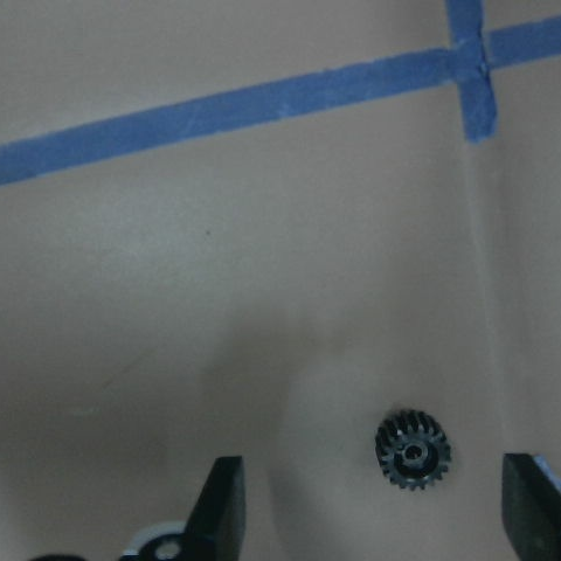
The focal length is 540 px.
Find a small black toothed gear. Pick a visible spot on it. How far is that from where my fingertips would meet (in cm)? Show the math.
Where the fingertips would meet: at (371, 477), depth ~ 16.0 cm
Small black toothed gear: at (413, 449), depth ~ 16.7 cm
Ahead = object depth - fingertip depth = 16.7 - 16.0 = 0.7 cm
Right of the fingertips ~ 1.3 cm
Down from the fingertips ~ -0.6 cm
Total distance = sqrt(ahead**2 + right**2 + down**2) = sqrt(0.7**2 + 1.3**2 + (-0.6)**2) = 1.6 cm
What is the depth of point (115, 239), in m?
0.151
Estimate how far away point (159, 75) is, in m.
0.142
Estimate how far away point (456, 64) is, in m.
0.146
